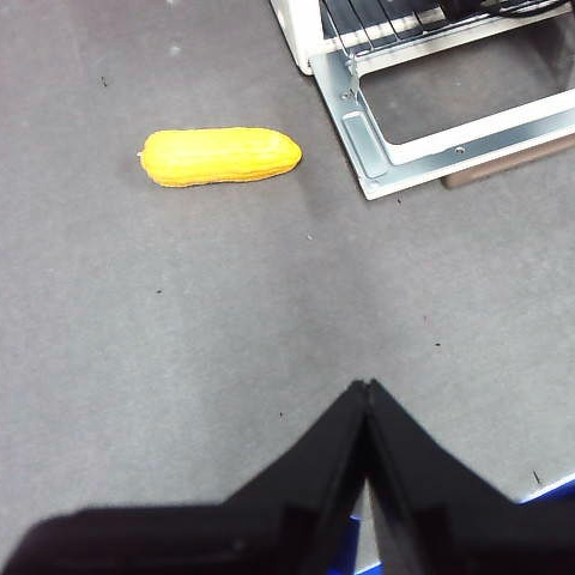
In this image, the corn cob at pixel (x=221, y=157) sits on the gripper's left.
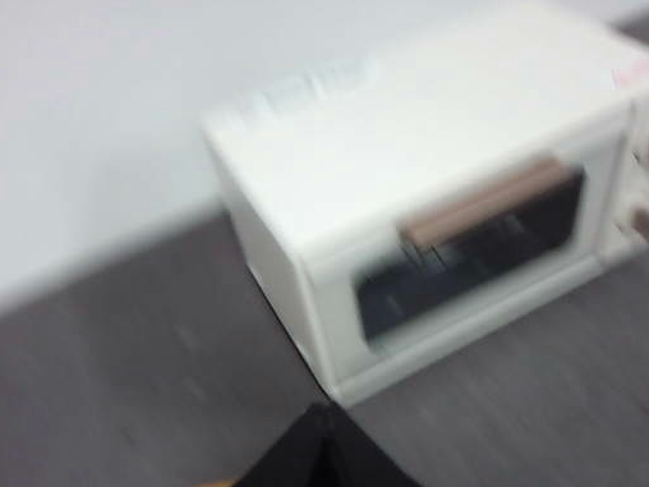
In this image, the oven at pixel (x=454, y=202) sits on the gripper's right.
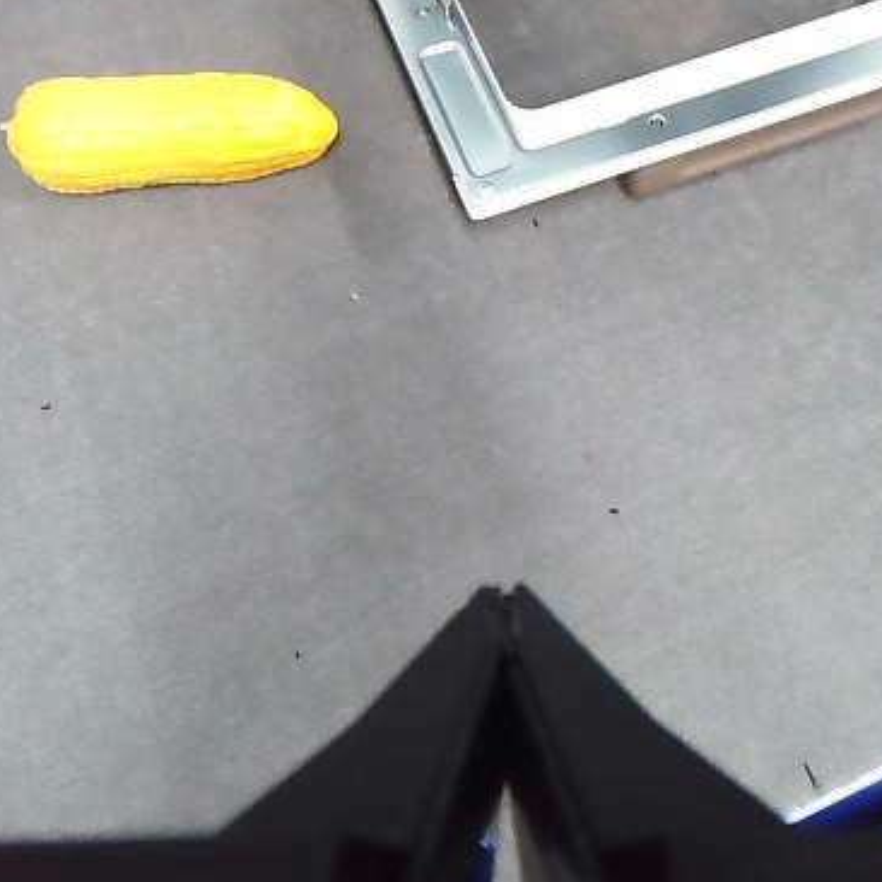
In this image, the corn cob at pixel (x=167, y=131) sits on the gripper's left.
